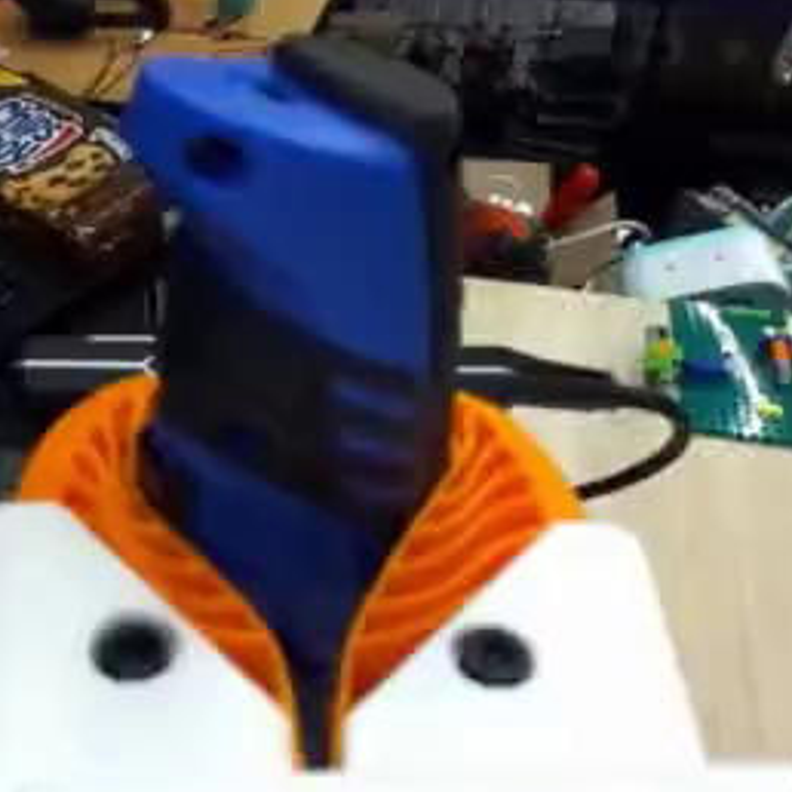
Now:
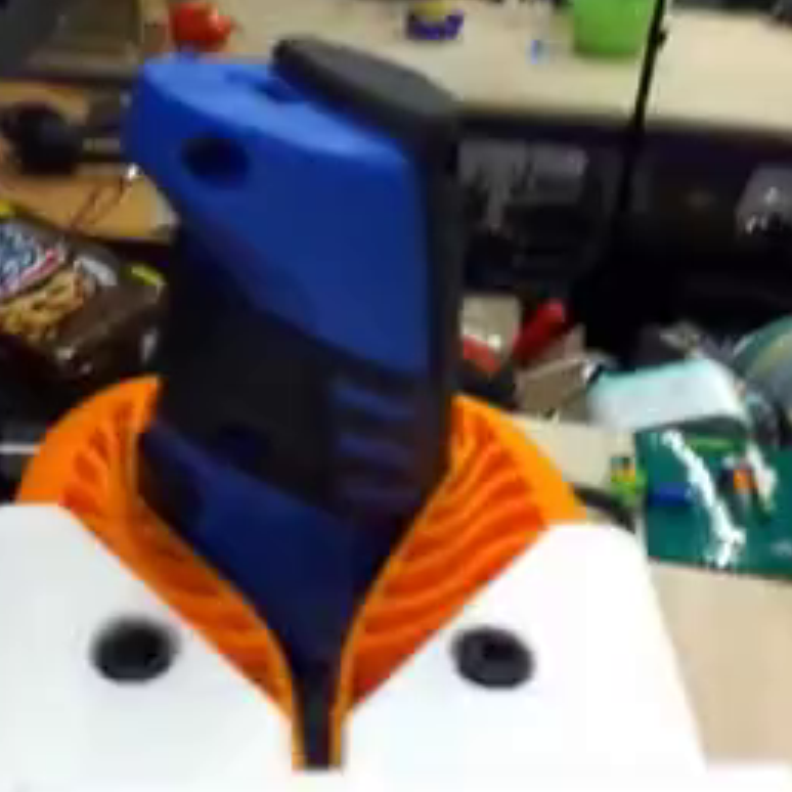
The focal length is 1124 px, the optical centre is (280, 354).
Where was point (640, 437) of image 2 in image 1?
[676, 307]
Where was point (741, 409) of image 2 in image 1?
[781, 277]
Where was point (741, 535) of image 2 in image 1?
[780, 407]
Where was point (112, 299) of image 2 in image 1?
[131, 174]
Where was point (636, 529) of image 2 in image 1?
[673, 403]
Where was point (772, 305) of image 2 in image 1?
out of view
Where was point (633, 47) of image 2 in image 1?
out of view
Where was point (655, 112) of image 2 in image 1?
out of view
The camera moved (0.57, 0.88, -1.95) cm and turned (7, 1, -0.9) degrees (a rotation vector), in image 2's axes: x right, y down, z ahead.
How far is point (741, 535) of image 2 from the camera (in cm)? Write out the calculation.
Match in image 1: (780, 407)
Lens distortion: small
With the camera's turn undone = (780, 407) rotated by (-7, -1, 0.9) degrees = (761, 553)
Parallax in x = 761 − 741 = 20 px
Pixels from centre = 761 − 280 = 481 px
Depth = (focal length × move right − pixels from centre × move ahead) / parallax = (1124 × 0.57 − 481 × (-1.95)) / 20 = (640.68 − (-937.95)) / 20 = 1578.63 / 20 = 78.9 cm
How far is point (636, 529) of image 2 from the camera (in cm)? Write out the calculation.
Match in image 1: (673, 403)
Lens distortion: small
With the camera's turn undone = (673, 403) rotated by (-7, -1, 0.9) degrees = (654, 547)
Parallax in x = 654 − 636 = 18 px
Pixels from centre = 654 − 280 = 374 px
Depth = (focal length × move right − pixels from centre × move ahead) / parallax = (1124 × 0.57 − 374 × (-1.95)) / 18 = (640.68 − (-729.3)) / 18 = 1369.98 / 18 = 76.1 cm
